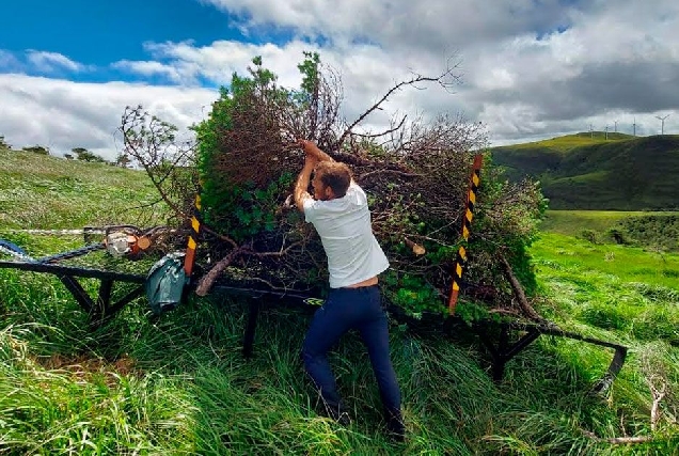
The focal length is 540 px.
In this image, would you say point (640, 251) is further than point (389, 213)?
Yes

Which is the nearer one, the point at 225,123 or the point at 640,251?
the point at 225,123

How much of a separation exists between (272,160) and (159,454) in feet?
10.5

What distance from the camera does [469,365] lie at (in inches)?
223

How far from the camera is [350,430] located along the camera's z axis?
429 cm

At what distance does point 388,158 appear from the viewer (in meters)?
6.50

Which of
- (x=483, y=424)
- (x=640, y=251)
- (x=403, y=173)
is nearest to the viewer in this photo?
(x=483, y=424)

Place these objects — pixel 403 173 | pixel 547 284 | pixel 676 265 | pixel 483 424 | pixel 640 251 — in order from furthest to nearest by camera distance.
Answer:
pixel 640 251, pixel 676 265, pixel 547 284, pixel 403 173, pixel 483 424

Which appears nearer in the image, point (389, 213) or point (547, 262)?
point (389, 213)

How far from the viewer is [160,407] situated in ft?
13.1

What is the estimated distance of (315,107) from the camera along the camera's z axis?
5.94 meters

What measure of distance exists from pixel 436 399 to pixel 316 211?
2.26 metres

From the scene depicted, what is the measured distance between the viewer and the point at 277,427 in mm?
4141

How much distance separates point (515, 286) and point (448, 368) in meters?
1.39

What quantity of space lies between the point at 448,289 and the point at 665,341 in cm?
514

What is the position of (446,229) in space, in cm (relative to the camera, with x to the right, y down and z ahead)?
(123, 1, 622)

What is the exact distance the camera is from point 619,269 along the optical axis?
22656 mm

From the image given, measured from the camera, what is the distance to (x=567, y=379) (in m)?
6.16

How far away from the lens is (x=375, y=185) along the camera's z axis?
6.34m

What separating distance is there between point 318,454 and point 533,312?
3.28m

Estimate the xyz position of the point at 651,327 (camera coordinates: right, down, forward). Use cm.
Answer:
(538, 171, 937)

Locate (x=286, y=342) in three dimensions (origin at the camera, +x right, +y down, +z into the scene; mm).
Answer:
(-547, 1182, 5629)

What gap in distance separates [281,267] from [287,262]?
0.21 metres
